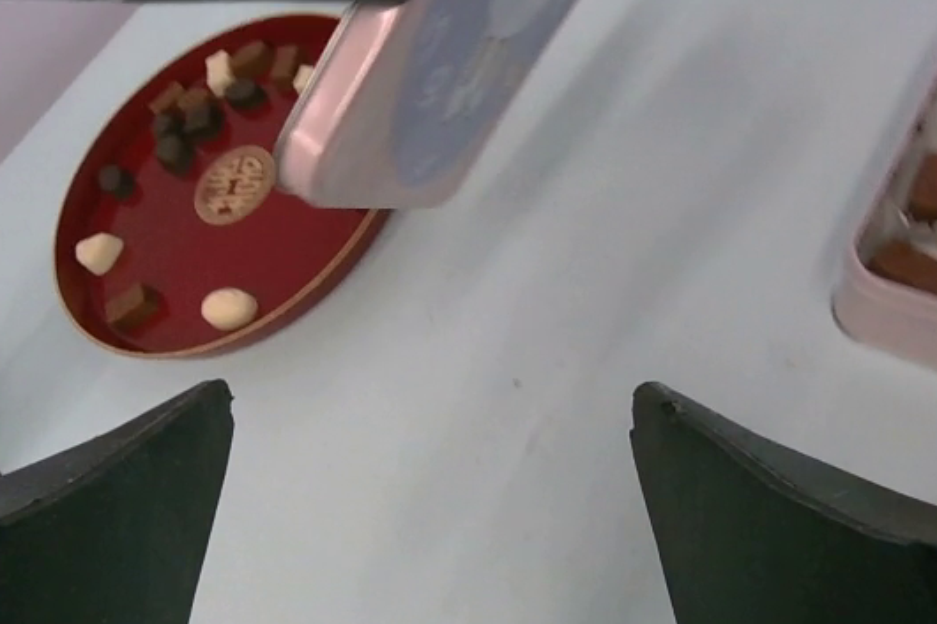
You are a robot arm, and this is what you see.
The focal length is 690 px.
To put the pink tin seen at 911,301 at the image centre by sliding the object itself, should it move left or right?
Left.
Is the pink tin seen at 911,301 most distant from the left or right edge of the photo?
Left.
